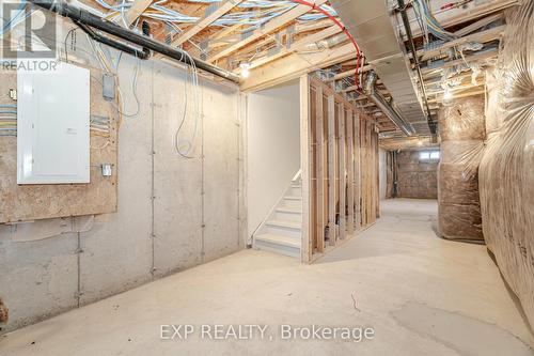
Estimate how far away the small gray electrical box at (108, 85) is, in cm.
213.5
